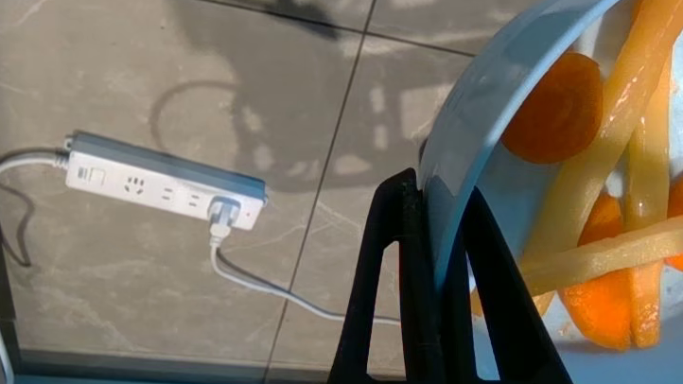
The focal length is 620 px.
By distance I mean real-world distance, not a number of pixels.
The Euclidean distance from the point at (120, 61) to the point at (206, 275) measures 13.2 in.
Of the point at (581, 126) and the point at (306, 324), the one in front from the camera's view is the point at (581, 126).
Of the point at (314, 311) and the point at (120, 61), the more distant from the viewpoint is the point at (314, 311).
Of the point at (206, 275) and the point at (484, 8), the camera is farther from the point at (206, 275).
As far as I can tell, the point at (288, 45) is 24.3 in from the camera.
